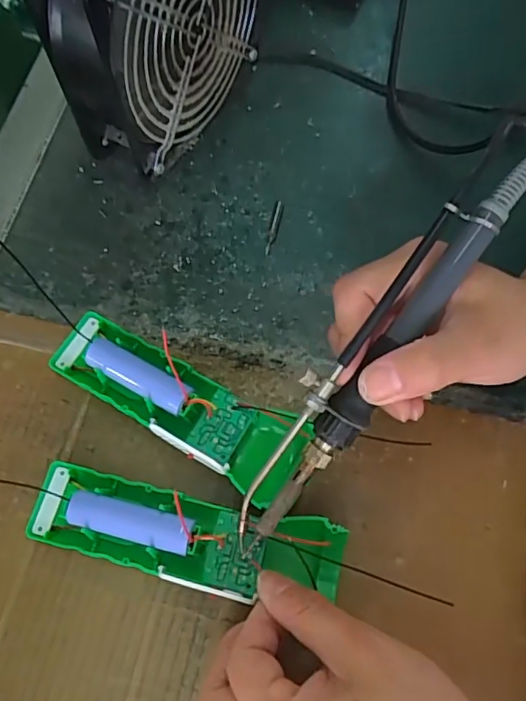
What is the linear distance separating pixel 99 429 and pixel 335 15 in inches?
13.76

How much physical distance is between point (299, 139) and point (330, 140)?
21 mm

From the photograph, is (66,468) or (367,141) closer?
(66,468)

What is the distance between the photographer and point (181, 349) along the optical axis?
0.330 metres

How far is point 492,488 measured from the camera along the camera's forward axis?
298 millimetres

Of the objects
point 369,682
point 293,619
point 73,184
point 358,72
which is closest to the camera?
point 369,682

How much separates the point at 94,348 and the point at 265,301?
4.39 inches

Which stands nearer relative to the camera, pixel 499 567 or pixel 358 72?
pixel 499 567

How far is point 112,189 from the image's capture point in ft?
1.207

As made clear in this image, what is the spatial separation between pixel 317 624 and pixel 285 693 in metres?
0.029

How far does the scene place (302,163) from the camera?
38.7 centimetres

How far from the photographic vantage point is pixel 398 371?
0.734ft

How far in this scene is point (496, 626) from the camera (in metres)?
0.268

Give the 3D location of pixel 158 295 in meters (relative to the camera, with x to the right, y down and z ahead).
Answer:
(-0.067, -0.035, 0.346)

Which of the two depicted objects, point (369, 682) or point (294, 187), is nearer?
point (369, 682)

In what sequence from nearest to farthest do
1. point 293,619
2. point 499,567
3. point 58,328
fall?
1. point 293,619
2. point 499,567
3. point 58,328

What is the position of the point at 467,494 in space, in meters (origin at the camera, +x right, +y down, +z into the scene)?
(0.110, 0.078, 0.298)

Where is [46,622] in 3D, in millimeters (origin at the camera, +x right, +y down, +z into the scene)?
(-111, 139, 268)

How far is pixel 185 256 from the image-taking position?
357 mm

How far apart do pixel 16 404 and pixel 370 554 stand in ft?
0.706

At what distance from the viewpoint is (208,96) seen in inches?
14.66

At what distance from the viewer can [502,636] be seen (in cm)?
26.5

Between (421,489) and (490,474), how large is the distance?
38 mm
